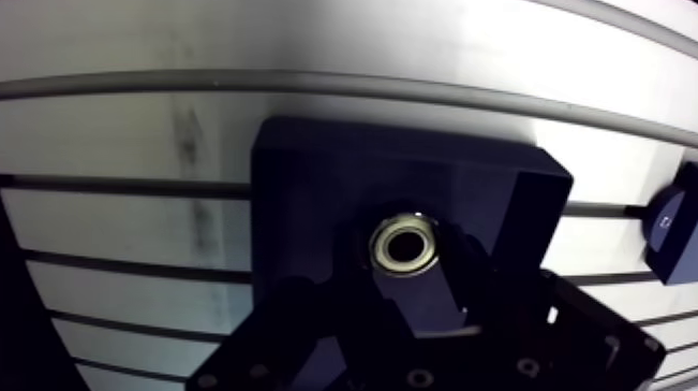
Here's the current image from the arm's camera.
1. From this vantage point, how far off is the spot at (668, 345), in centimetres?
~28.0 centimetres
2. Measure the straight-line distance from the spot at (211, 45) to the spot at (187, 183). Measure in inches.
~2.6 inches
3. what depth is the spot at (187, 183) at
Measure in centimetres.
~18.1 centimetres
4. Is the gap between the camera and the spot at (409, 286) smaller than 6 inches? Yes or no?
no
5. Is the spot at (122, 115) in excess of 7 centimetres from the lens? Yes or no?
yes
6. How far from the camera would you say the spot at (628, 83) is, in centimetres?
~16.0 centimetres
